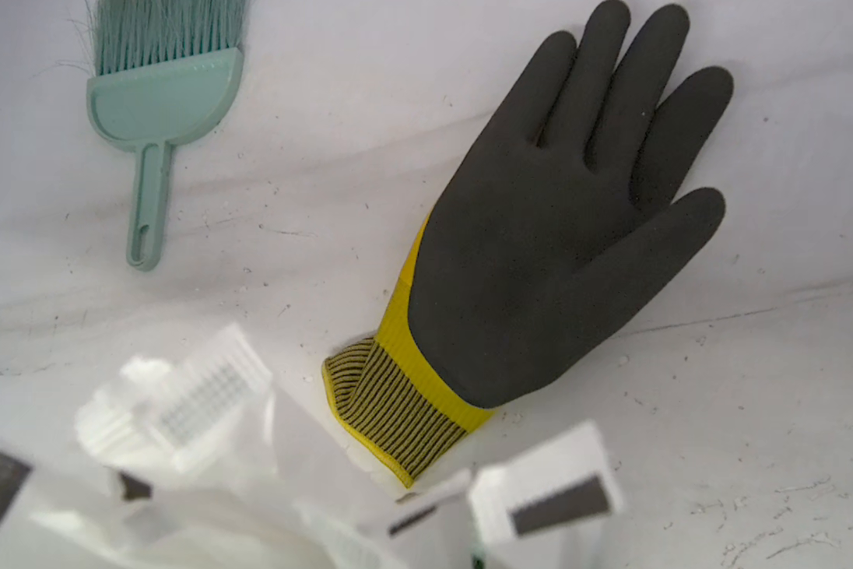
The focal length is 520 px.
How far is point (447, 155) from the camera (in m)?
0.29
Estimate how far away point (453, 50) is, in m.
0.29
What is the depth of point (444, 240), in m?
0.26
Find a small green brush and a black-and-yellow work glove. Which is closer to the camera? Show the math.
Small green brush: pixel (163, 28), depth ≈ 35.2 cm
Black-and-yellow work glove: pixel (558, 232), depth ≈ 24.4 cm
Comparison: 24.4 < 35.2
Closer to the camera: black-and-yellow work glove
